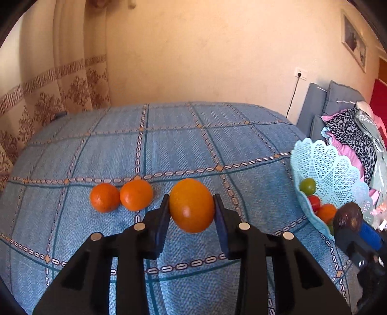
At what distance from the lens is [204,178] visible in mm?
215

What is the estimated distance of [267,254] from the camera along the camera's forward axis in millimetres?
62

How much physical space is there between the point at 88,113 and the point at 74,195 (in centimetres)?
31.0

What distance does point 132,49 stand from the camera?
683 millimetres

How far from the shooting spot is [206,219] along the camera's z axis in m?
0.102

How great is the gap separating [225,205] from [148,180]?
0.111m

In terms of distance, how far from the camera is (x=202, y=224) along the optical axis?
0.330 feet

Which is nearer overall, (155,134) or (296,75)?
(155,134)

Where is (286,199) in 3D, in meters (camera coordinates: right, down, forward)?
(0.145, 0.059, 0.190)

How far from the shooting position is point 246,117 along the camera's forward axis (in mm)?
371

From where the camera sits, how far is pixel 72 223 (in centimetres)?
13.1

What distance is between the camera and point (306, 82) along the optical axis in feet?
3.061

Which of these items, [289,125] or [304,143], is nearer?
[304,143]

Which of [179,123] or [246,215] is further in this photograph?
[179,123]

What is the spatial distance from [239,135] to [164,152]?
163 mm

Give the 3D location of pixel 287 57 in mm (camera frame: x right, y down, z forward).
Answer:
(768, -834, 794)

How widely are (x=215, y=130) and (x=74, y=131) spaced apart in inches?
13.18
